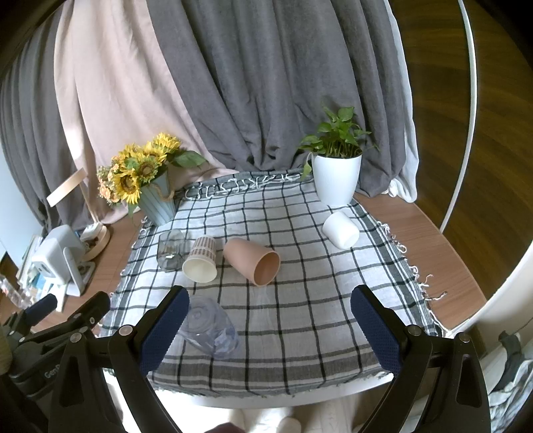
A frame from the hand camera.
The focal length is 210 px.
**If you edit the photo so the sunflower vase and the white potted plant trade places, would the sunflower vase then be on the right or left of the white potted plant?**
right

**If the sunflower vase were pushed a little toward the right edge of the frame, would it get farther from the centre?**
no

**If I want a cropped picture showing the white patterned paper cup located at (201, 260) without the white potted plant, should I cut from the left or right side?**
right

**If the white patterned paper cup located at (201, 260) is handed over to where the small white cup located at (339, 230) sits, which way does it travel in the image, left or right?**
right

